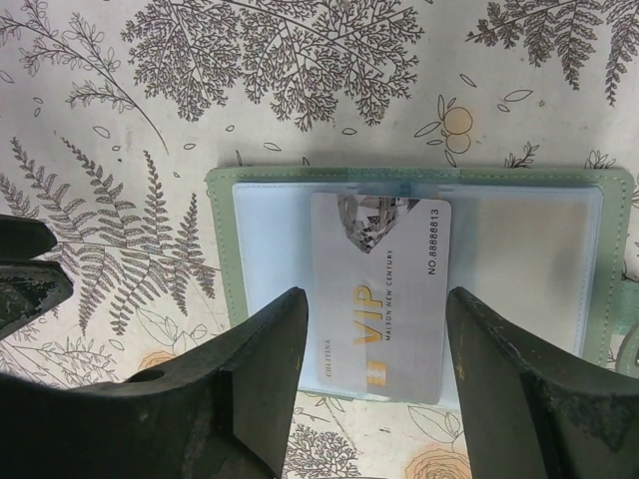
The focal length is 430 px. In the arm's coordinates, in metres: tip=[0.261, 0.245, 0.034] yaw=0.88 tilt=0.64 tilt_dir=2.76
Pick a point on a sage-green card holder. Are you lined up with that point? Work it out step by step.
Sage-green card holder: at (537, 219)
Going straight down, the gripper lands at: (390, 274)
Gap right in the picture ≈ 0.053 m
Gap up in the picture ≈ 0.023 m
Picture right, in the arm's axes = (cos(yaw), sin(yaw)) = (cos(0.88), sin(0.88)) = (0.637, 0.771)
Picture up, in the arm's axes = (-sin(yaw), cos(yaw)) = (-0.771, 0.637)
Move = gap right × picture right + gap up × picture up = 0.053 × (0.637, 0.771) + 0.023 × (-0.771, 0.637) = (0.016, 0.056) m
New position = tip + move = (0.261, 0.245) + (0.016, 0.056) = (0.277, 0.301) m
Length of the move = √(0.016² + 0.056²) = 0.058 m
Lined up (within 0.02 m)? 0.058 ≥ 0.02, so no
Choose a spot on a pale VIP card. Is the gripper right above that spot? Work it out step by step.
Pale VIP card: at (381, 235)
Going straight down, the gripper lands at: (390, 274)
Gap right in the picture ≈ -0.003 m
Gap up in the picture ≈ 0.017 m
Picture right, in the arm's axes = (cos(yaw), sin(yaw)) = (cos(0.88), sin(0.88)) = (0.637, 0.771)
Picture up, in the arm's axes = (-sin(yaw), cos(yaw)) = (-0.771, 0.637)
Move = gap right × picture right + gap up × picture up = -0.003 × (0.637, 0.771) + 0.017 × (-0.771, 0.637) = (-0.015, 0.009) m
New position = tip + move = (0.261, 0.245) + (-0.015, 0.009) = (0.246, 0.254) m
Length of the move = √((-0.015)² + 0.009²) = 0.017 m
Lined up (within 0.02 m)? 0.017 < 0.02, so yes
